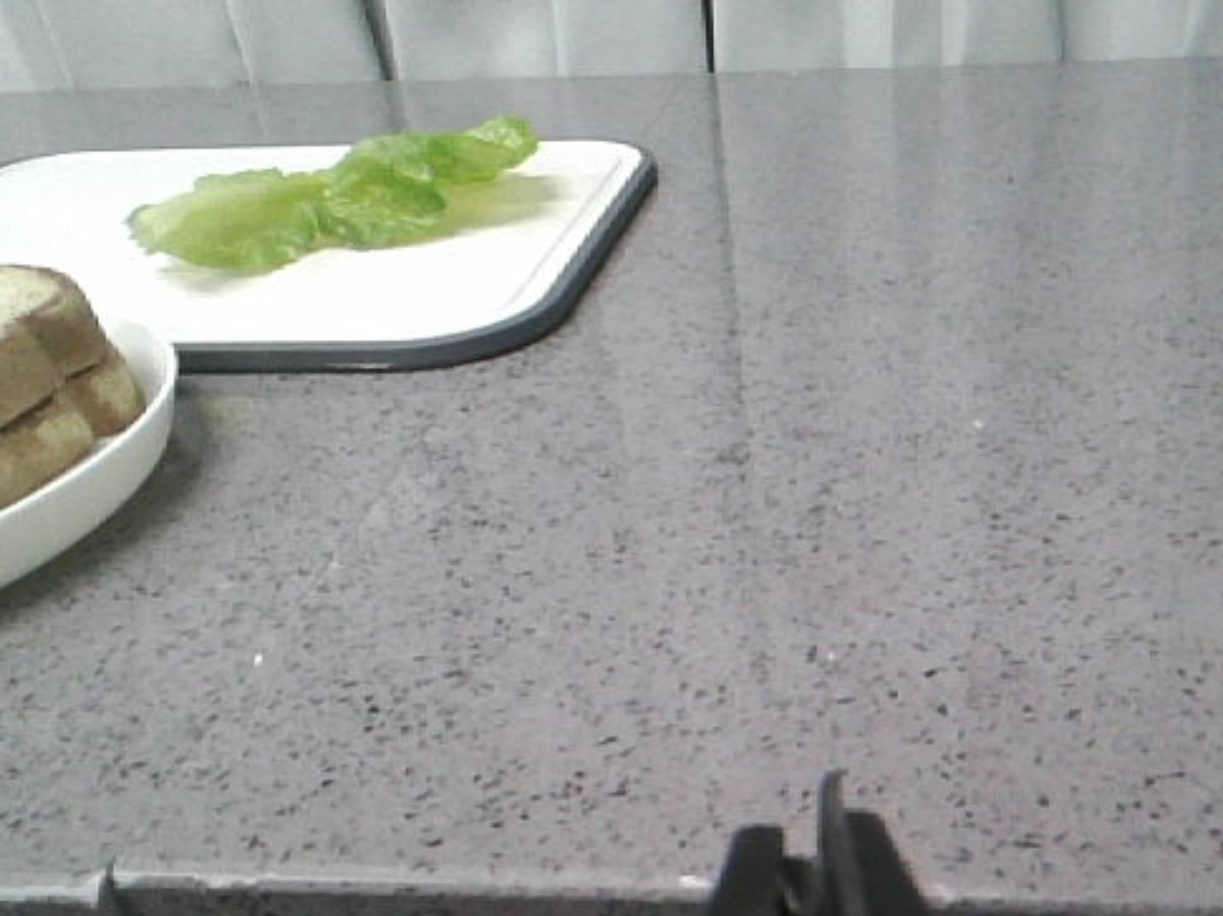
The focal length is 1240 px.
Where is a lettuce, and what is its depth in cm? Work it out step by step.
Pixel: (331, 200)
Edge pixels: (136, 242), (517, 166)
Size in pixels = sqrt((517 - 136)^2 + (242 - 166)^2) = 389 px
Real size ≈ 13.8 cm
Depth = focal length * real size / size in pixels = 1240 * 13.8 / 389 = 44.0 cm
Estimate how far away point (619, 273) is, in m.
0.443
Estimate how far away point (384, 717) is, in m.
0.235
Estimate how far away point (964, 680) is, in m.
0.237
